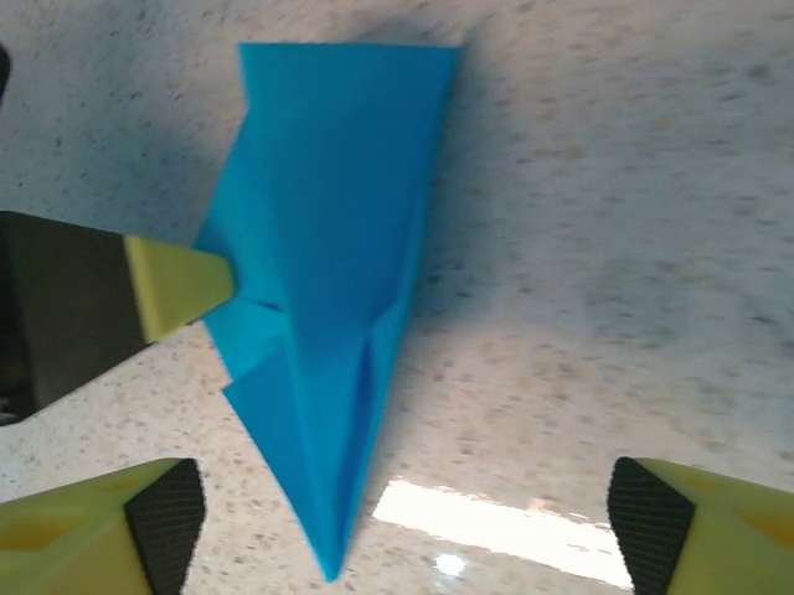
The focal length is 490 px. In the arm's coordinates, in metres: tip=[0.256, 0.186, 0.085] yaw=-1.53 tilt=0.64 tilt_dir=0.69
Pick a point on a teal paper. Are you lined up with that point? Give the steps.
Teal paper: pixel (315, 217)
Spot straight below the gripper: (500, 411)
Gap right in the image ~ -0.048 m
Gap up in the image ~ 0.064 m
Image right, in the arm's axes = (cos(yaw), sin(yaw)) = (cos(-1.53), sin(-1.53)) = (0.041, -0.999)
Image up, in the arm's axes = (-sin(yaw), cos(yaw)) = (0.999, 0.041)
Move = gap right * image right + gap up * image up = -0.048 * (0.041, -0.999) + 0.064 * (0.999, 0.041) = (0.062, 0.051) m
Target = tip + move = (0.256, 0.186) + (0.062, 0.051) = (0.318, 0.237) m
Length of the move = sqrt(0.062**2 + 0.051**2) = 0.080 m
Lined up (within 0.02 m)? 0.080 >= 0.02, so no
